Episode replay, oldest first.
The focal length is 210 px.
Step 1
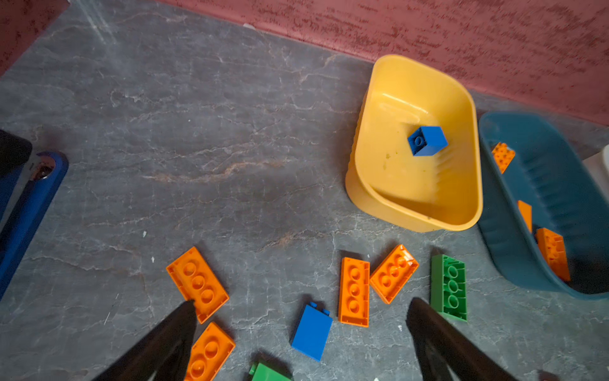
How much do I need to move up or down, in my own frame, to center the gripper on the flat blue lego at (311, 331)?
Estimate: 13.1 cm down.

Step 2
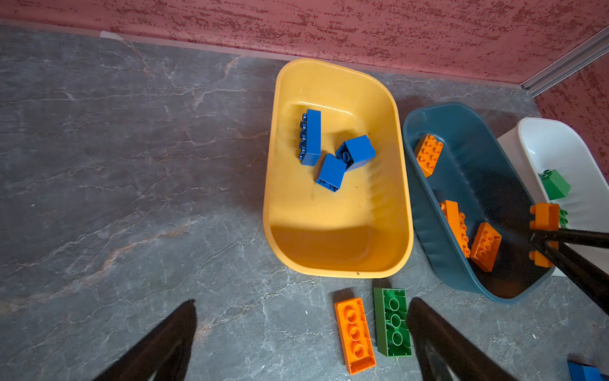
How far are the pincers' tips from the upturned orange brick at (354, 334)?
18.9 cm away.

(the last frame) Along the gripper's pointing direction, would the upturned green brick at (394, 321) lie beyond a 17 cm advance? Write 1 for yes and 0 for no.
0

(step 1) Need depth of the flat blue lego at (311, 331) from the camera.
Roughly 21.9 cm from the viewpoint.

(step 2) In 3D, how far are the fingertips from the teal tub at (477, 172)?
Distance is 38.6 cm.

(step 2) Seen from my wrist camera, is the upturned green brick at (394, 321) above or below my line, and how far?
15.4 cm down in the wrist view.

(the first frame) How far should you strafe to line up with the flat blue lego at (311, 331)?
About 1.1 cm to the right, I think.

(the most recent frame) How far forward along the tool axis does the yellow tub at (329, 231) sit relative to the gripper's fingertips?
16.3 cm ahead.

